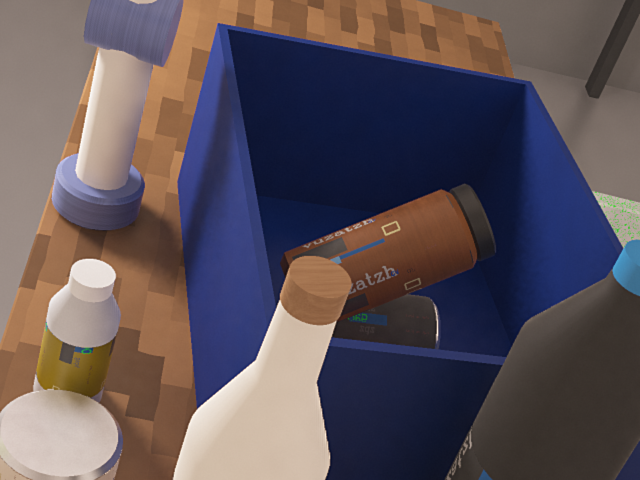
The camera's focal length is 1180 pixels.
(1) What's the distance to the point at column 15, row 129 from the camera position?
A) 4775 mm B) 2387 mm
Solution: B
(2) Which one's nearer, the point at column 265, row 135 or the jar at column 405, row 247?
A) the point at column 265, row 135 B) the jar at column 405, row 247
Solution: B
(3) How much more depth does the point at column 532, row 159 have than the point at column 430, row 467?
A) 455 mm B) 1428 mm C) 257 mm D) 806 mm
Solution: C
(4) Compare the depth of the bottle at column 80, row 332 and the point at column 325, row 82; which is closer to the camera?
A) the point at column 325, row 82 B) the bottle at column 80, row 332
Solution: B
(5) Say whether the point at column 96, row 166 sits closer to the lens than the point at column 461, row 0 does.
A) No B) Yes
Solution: B
